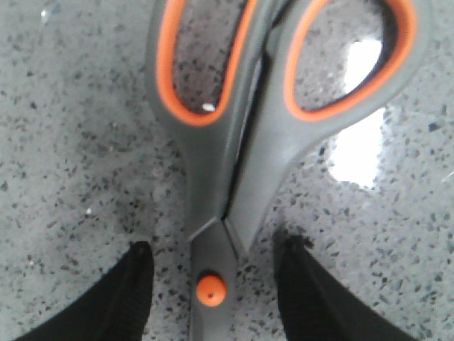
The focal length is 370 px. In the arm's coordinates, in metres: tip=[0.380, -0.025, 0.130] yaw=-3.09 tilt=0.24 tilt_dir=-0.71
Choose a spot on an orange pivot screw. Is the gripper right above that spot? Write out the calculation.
Orange pivot screw: at (211, 289)
Where the gripper would land: (220, 258)
Offset right in the image ≈ -0.002 m
Offset up in the image ≈ -0.010 m
Image right, in the arm's axes = (cos(yaw), sin(yaw)) = (cos(-3.09), sin(-3.09)) = (-0.999, -0.052)
Image up, in the arm's axes = (-sin(yaw), cos(yaw)) = (0.052, -0.999)
Move = offset right × image right + offset up × image up = -0.002 × (-0.999, -0.052) + (-0.010) × (0.052, -0.999) = (0.001, 0.010) m
Target = tip + move = (0.380, -0.025) + (0.001, 0.010) = (0.381, -0.015) m
Distance to move = √(0.001² + 0.010²) = 0.010 m
Lined up (within 0.02 m)? 0.010 < 0.02, so yes
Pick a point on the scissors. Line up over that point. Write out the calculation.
Scissors: at (232, 149)
Where the gripper would land: (220, 258)
Offset right in the image ≈ 0.003 m
Offset up in the image ≈ 0.037 m
Image right, in the arm's axes = (cos(yaw), sin(yaw)) = (cos(-3.09), sin(-3.09)) = (-0.999, -0.052)
Image up, in the arm's axes = (-sin(yaw), cos(yaw)) = (0.052, -0.999)
Move = offset right × image right + offset up × image up = 0.003 × (-0.999, -0.052) + 0.037 × (0.052, -0.999) = (-0.001, -0.037) m
Target = tip + move = (0.380, -0.025) + (-0.001, -0.037) = (0.379, -0.062) m
Distance to move = √((-0.001)² + (-0.037)²) = 0.037 m
Lined up to begin with (within 0.02 m)? 0.037 ≥ 0.02, so no
